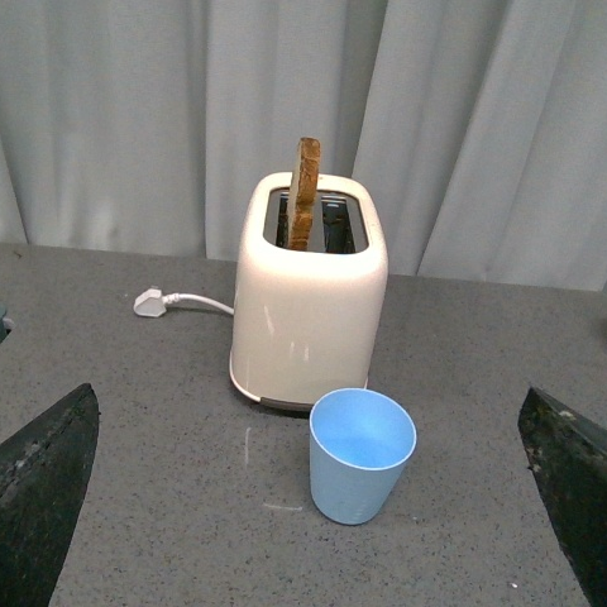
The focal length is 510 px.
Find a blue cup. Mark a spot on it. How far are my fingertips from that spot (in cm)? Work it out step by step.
Where the fingertips would meet: pixel (309, 402), depth ≈ 10.2 cm
Blue cup: pixel (362, 433), depth ≈ 41.5 cm
Ahead = object depth - fingertip depth = 41.5 - 10.2 = 31.3 cm
Right of the fingertips ≈ 7.5 cm
Down from the fingertips ≈ 8.2 cm
Distance = √(ahead² + right² + down²) = √(31.3² + 7.5² + 8.2²) = 33.2 cm
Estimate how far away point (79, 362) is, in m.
0.534
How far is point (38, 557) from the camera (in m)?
0.078
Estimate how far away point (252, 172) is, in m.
0.667
